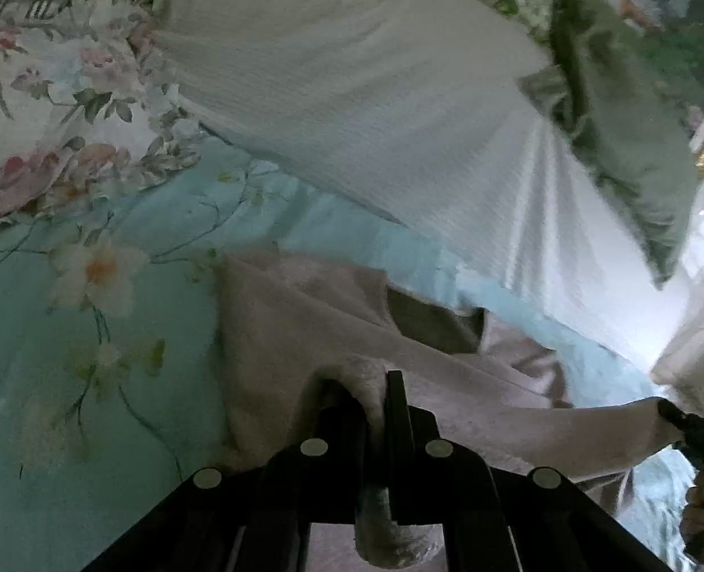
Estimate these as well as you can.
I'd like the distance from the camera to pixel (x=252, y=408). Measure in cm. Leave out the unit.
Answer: 23.3
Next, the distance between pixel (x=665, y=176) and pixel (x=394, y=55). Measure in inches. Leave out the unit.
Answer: 22.2
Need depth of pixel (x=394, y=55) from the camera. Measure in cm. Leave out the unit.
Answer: 37.5
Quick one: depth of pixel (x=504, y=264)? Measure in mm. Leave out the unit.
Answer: 548
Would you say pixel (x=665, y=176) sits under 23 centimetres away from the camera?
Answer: No
